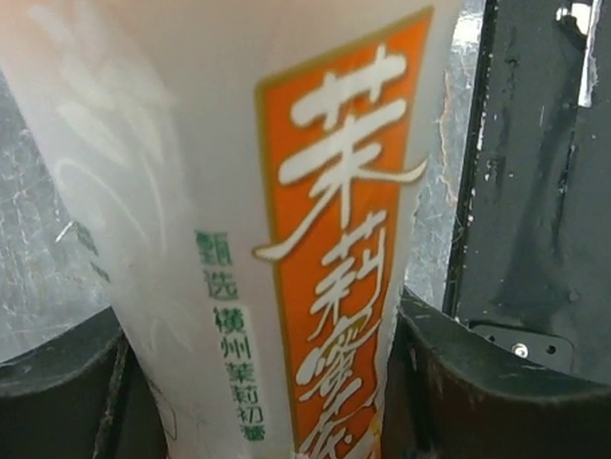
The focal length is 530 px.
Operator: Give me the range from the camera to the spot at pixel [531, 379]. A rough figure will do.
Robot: I'd say 7 cm.
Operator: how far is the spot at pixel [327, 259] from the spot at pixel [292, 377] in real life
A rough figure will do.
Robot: Estimated: 2 cm.
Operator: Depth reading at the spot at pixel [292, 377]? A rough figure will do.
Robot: It's about 8 cm away.
